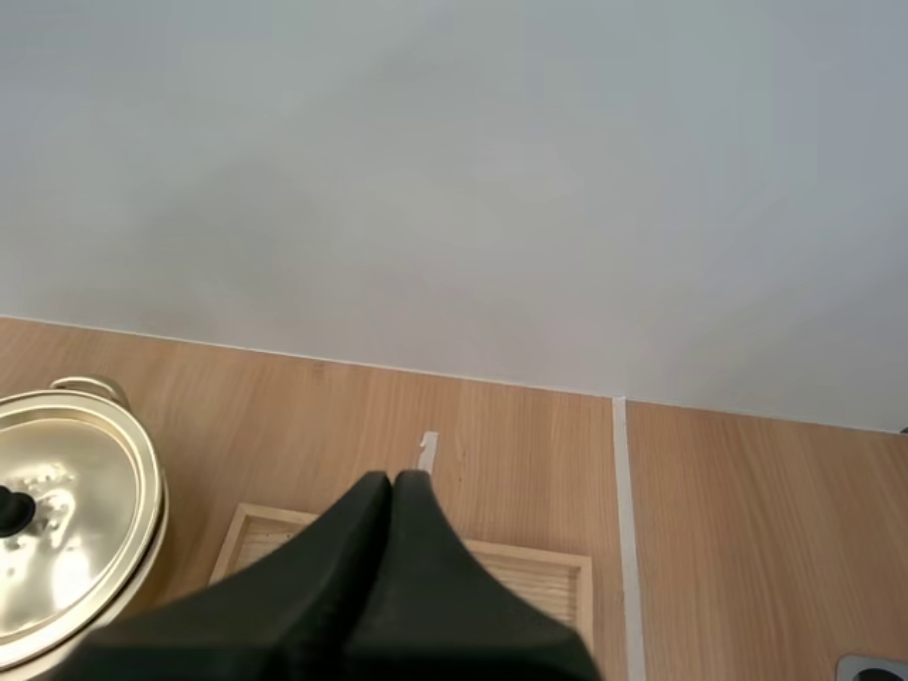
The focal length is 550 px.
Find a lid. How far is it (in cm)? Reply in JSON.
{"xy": [80, 474], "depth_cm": 35.7}
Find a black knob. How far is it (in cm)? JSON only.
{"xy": [17, 507], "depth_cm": 32.4}
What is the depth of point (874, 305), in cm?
37.2
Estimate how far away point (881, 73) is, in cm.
25.2
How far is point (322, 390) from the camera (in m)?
0.489
